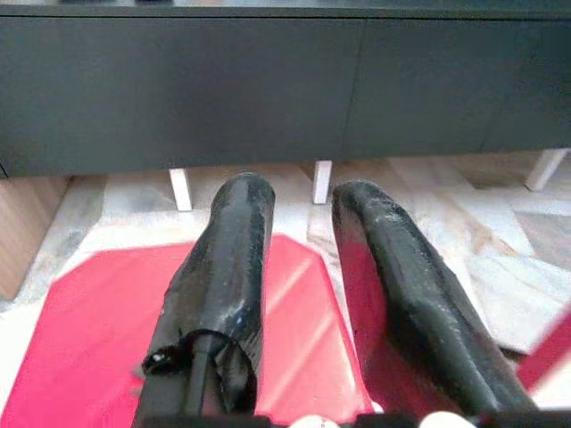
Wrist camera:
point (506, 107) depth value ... 88cm
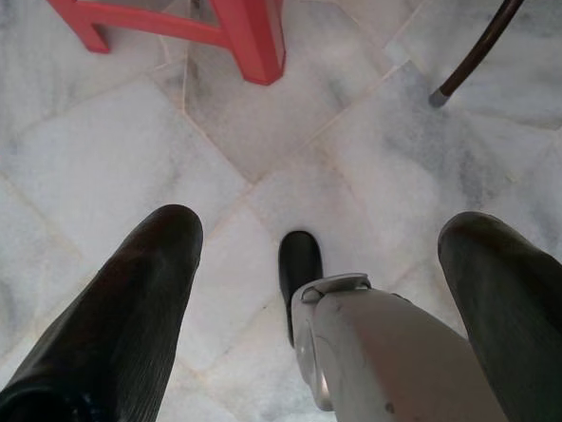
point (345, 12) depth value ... 64cm
